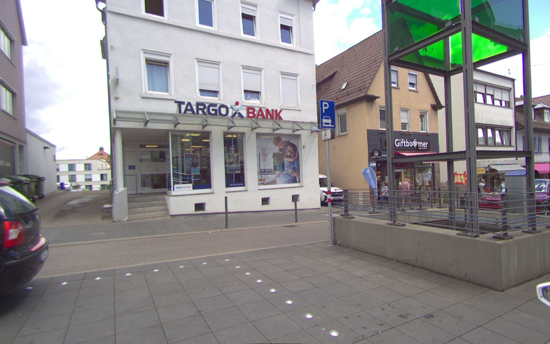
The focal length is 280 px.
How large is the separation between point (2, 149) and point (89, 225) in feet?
35.5

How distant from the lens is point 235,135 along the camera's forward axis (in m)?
14.5

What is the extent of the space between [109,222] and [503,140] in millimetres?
32601

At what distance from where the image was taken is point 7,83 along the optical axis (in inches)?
619

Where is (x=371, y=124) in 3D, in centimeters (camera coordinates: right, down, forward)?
(573, -286, 1711)

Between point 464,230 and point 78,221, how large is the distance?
11106 mm

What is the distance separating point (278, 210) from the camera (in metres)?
13.6

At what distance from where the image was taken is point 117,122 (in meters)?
10.3

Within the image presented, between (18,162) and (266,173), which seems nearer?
(266,173)

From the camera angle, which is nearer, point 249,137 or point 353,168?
point 249,137

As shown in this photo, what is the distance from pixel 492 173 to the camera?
79.6 ft

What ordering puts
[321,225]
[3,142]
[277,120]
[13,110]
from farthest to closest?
1. [13,110]
2. [3,142]
3. [277,120]
4. [321,225]

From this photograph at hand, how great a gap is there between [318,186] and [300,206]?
321 cm

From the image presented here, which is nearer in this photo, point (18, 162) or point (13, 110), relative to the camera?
point (13, 110)

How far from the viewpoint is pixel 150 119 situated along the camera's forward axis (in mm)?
10253

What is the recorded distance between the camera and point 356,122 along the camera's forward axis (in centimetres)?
1737

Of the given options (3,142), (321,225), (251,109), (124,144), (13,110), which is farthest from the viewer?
(13,110)

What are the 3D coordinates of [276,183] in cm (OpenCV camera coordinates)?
(-1, 47, 1379)

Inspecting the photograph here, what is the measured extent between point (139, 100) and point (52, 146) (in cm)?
2223

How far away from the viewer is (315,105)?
6.39 meters

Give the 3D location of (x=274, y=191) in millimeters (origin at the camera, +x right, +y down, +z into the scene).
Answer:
(-102, 786, 13589)

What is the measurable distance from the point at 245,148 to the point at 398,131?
1095 centimetres

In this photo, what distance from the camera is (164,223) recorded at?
973 centimetres
